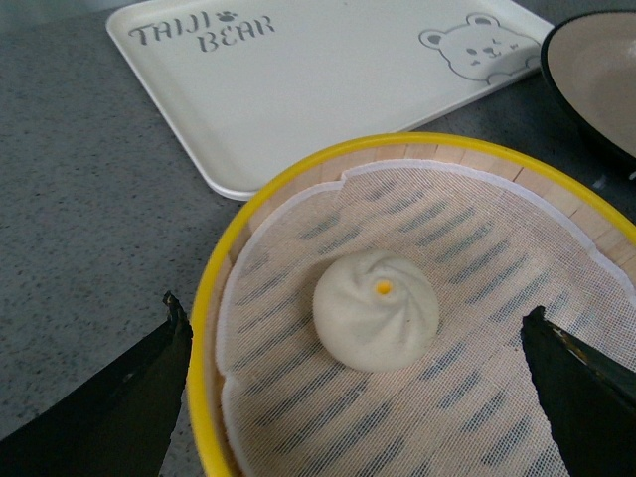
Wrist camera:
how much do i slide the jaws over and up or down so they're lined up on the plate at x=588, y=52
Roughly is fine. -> 219 mm right; 44 mm up
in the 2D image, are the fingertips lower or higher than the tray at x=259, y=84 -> lower
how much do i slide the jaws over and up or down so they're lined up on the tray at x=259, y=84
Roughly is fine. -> 57 mm left; 19 mm up
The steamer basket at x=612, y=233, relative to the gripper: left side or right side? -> right
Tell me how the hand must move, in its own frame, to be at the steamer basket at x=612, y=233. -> 140 mm right; 25 mm down; 97 mm forward
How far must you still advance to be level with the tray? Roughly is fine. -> roughly 280 mm
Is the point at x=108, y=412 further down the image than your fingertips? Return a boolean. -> true
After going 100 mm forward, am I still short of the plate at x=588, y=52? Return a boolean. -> true
